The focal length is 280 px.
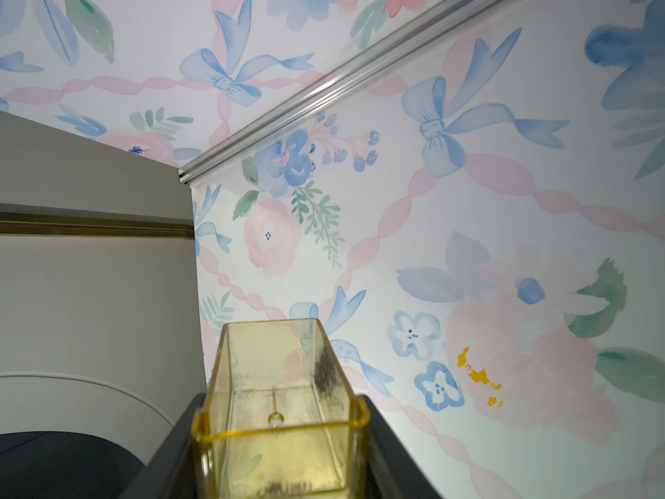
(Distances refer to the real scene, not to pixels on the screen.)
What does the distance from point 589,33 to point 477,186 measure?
0.187 m

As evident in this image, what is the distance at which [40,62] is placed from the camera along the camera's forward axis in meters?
0.312

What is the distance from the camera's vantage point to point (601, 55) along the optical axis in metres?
0.375

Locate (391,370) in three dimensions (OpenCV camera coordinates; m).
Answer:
(0.085, 0.174, 0.452)

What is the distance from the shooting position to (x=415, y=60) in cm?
45.5

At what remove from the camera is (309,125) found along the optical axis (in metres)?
0.531

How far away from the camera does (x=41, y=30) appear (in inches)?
11.01

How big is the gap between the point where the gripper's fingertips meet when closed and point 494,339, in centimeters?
38.9

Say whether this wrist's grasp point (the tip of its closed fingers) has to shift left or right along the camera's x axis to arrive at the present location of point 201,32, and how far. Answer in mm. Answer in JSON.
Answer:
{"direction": "left", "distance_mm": 158}

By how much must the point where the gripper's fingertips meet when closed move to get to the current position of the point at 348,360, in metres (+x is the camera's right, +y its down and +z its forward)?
(0.037, 0.123, 0.384)

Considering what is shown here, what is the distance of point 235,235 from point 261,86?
0.280m

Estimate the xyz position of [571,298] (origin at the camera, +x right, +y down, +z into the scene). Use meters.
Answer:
(0.277, 0.054, 0.382)

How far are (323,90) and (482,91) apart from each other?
238 millimetres

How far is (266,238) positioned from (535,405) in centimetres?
46.6

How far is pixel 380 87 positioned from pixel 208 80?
0.918 feet

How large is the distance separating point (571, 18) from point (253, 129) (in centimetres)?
47.2

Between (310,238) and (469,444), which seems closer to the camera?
(469,444)

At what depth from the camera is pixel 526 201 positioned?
400 mm

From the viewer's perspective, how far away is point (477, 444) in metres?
0.410

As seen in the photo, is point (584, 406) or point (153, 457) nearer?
point (153, 457)

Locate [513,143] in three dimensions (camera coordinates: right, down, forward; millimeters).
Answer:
(230, -129, 406)

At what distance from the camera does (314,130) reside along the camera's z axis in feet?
1.724

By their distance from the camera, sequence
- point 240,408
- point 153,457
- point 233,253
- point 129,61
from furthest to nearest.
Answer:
point 233,253
point 129,61
point 240,408
point 153,457

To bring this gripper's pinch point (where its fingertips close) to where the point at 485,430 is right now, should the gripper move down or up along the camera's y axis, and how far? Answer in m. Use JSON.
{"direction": "down", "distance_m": 0.172}

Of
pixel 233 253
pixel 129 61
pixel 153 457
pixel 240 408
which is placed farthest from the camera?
pixel 233 253

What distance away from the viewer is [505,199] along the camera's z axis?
1.341 feet

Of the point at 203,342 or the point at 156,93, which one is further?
the point at 203,342
